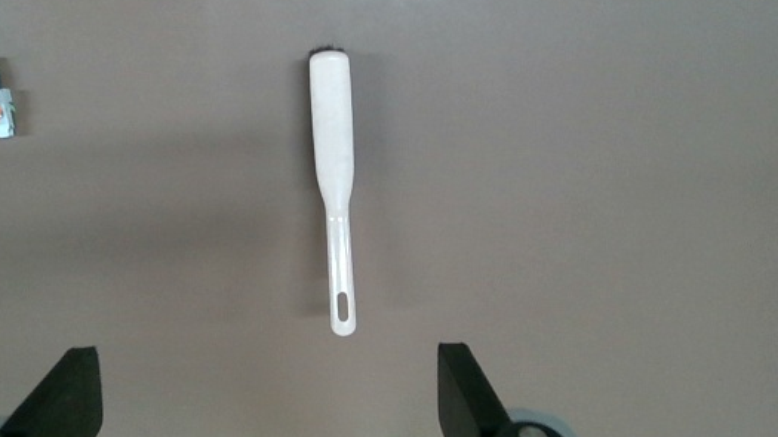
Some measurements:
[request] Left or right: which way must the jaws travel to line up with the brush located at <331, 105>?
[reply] right
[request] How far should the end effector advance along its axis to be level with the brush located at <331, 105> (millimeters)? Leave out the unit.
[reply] 401
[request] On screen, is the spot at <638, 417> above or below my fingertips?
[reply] below
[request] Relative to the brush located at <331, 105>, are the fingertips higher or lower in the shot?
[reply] lower
